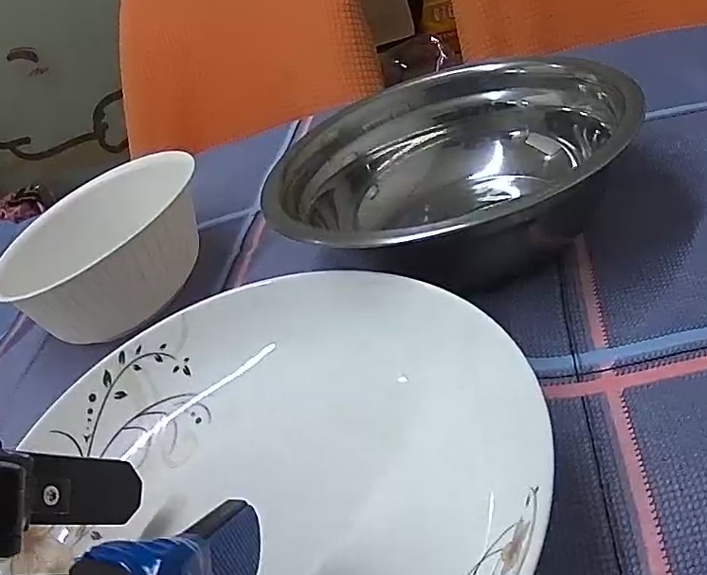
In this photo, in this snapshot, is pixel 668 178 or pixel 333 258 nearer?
pixel 668 178

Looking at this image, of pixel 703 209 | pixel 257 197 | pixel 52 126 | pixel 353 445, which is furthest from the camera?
pixel 52 126

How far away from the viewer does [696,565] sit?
130 mm

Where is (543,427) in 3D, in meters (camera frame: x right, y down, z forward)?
(0.039, 0.029, 0.141)

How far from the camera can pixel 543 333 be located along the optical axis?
208mm

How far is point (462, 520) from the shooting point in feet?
0.504

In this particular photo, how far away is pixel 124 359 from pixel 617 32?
70.4 cm

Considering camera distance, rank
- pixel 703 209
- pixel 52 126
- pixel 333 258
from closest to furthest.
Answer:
1. pixel 703 209
2. pixel 333 258
3. pixel 52 126

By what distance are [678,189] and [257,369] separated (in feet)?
0.542

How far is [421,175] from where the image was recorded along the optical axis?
0.934ft

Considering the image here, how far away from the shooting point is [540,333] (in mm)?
208

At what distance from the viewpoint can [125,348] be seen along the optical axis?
0.770ft

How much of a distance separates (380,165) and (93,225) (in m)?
0.162

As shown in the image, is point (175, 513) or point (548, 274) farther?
point (548, 274)

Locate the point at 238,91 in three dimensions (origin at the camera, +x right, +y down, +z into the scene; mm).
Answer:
(-147, -240, 845)

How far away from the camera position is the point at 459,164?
279mm

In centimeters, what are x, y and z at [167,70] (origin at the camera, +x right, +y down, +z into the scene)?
(-24.8, -27.7, 86.6)

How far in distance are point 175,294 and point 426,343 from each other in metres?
0.156

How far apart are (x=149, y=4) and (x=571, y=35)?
0.532 meters

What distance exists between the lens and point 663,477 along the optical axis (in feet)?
0.496

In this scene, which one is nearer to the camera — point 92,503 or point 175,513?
point 92,503

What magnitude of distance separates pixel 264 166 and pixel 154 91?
553mm

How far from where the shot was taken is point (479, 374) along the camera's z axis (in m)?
0.168
